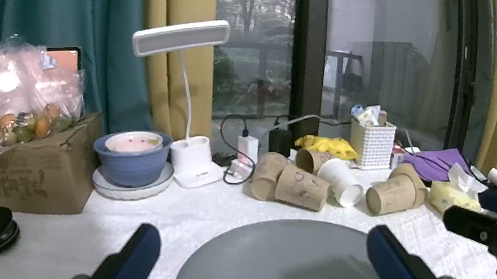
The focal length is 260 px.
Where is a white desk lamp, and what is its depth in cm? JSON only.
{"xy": [190, 153], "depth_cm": 54.9}
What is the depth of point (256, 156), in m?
0.591
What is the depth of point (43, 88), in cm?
37.4
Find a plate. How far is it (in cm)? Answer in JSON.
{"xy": [116, 192], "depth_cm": 43.1}
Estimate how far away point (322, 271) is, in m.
0.316
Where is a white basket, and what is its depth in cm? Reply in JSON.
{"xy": [371, 144], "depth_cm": 62.8}
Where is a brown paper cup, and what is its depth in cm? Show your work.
Location: (300, 188)
Endpoints: (278, 180), (327, 195)
Size in the image = √((327 - 278)² + (195 - 180)²) = 51 px
Physical size ≈ 9.1 cm
Depth = focal length · physical size / size in the image = 260 · 9.1 / 51 = 46.4 cm
